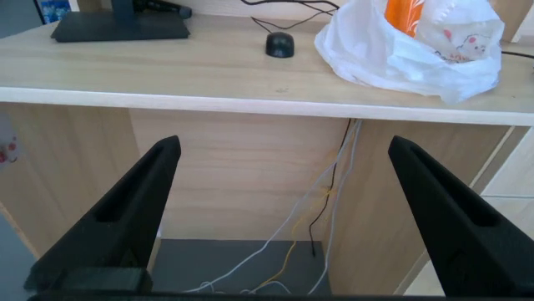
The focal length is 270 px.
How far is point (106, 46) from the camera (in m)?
0.46
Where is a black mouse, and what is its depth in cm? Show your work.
Position in the image: (279, 44)
Edges: (265, 45), (294, 45)
Size in the image = 294 - 265 = 29 px
Real size ~ 5.0 cm
Depth = focal length * real size / size in the image = 270 * 5.0 / 29 = 46.6 cm
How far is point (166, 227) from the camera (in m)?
1.24
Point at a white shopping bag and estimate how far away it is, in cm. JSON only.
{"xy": [417, 54], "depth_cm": 30.2}
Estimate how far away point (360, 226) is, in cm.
86.5
